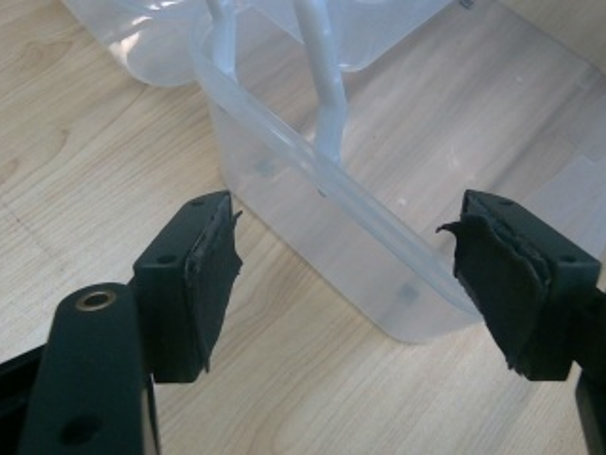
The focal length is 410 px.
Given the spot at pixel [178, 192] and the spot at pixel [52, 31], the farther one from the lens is the spot at pixel [52, 31].
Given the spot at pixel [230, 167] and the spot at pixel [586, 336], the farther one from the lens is the spot at pixel [230, 167].
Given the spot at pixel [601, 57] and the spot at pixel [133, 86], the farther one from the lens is the spot at pixel [601, 57].
